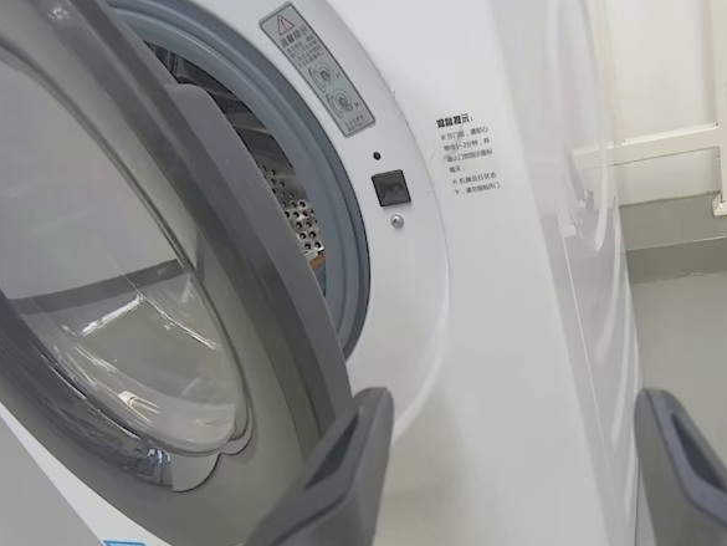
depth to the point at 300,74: 0.375 m
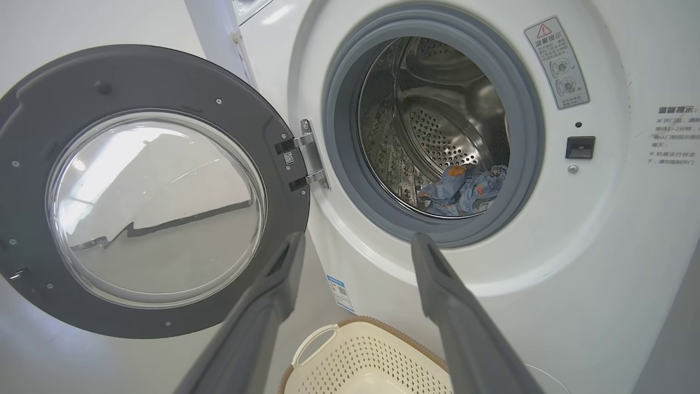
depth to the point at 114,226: 0.350 m
